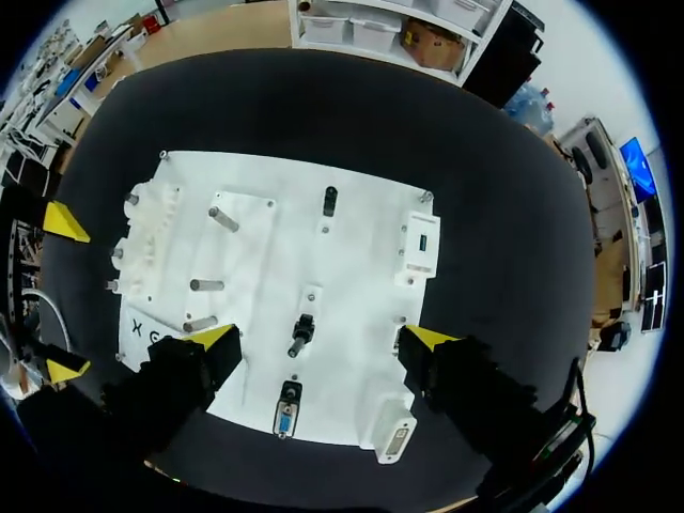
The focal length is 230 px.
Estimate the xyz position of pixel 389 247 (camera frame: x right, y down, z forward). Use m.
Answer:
(0.048, -0.002, 0.179)

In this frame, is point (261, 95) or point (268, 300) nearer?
point (268, 300)

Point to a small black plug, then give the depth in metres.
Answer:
[301,335], 0.133 metres

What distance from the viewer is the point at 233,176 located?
18.6 centimetres

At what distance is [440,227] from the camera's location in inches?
7.46

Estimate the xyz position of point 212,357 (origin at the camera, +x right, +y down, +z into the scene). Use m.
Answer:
(-0.048, 0.044, 0.076)

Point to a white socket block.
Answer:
(419, 246)

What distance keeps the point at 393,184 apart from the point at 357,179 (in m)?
0.033

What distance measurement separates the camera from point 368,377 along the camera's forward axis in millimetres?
160

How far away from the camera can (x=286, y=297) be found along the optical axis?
0.558 ft

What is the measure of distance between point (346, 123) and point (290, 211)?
0.112 metres

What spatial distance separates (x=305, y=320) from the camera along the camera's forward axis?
0.146 metres

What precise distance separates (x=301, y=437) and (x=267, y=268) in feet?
0.513

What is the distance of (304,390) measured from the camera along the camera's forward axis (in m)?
0.157

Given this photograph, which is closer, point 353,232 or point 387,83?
point 353,232

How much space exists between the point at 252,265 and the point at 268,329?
0.052m

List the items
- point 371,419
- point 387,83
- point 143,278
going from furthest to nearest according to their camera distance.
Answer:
point 387,83, point 143,278, point 371,419

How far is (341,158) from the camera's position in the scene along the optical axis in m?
0.198

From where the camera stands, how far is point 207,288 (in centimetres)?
13.9
